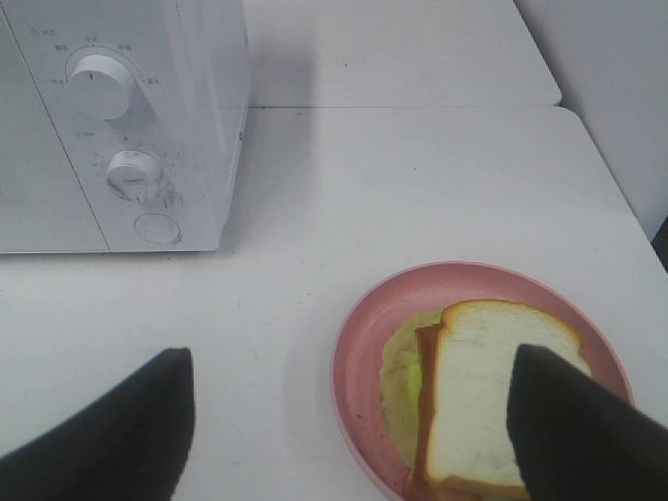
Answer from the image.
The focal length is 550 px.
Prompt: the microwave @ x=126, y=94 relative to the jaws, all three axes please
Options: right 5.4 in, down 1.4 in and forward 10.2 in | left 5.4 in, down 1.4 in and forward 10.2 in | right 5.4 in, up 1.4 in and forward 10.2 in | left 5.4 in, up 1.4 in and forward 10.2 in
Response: left 5.4 in, up 1.4 in and forward 10.2 in

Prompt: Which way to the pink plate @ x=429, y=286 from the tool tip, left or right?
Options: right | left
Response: right

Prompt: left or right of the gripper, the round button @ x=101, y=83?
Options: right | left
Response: left

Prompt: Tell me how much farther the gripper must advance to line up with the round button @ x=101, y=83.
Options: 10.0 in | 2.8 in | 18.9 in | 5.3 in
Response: 10.0 in

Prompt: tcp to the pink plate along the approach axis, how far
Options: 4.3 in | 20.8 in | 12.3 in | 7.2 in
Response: 12.3 in

